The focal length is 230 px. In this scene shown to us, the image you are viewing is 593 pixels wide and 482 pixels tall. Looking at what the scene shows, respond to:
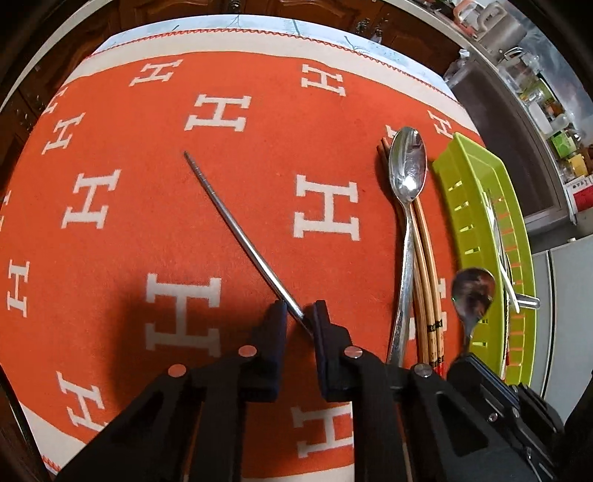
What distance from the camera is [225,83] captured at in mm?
157

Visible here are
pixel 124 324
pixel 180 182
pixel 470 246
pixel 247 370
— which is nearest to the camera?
pixel 247 370

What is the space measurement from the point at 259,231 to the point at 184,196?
5.4 centimetres

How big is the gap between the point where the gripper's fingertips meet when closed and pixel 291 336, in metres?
0.016

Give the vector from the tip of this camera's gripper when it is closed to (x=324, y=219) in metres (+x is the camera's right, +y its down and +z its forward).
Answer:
(0.020, -0.055, 0.017)

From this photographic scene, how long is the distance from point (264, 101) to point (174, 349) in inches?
7.58

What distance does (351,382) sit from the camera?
0.203 ft

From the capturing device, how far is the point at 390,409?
46mm

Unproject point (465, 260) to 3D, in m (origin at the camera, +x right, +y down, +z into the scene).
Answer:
(0.149, 0.008, 0.159)

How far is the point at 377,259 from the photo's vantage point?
0.151m

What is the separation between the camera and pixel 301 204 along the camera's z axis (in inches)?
5.74

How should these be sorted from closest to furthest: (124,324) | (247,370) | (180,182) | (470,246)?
(247,370), (124,324), (180,182), (470,246)

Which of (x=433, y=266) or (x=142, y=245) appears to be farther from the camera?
(x=433, y=266)

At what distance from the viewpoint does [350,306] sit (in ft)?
0.456

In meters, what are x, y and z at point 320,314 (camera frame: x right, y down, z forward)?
(0.012, 0.030, 0.104)

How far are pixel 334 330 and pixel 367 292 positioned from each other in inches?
2.46

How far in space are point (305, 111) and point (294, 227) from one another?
106mm

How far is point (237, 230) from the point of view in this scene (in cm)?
13.1

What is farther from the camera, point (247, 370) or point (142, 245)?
point (142, 245)

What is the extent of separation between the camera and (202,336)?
115 mm

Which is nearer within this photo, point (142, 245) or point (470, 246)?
point (142, 245)

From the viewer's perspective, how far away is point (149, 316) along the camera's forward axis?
0.109 metres

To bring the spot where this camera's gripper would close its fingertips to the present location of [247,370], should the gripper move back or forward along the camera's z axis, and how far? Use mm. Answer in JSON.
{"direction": "back", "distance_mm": 61}

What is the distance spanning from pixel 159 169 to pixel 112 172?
0.041 m

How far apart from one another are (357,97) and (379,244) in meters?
0.157

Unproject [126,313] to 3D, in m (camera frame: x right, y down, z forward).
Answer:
(-0.101, 0.037, 0.105)

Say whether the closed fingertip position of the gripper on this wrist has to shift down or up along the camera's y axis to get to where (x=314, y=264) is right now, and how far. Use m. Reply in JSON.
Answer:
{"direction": "up", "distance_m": 0.026}
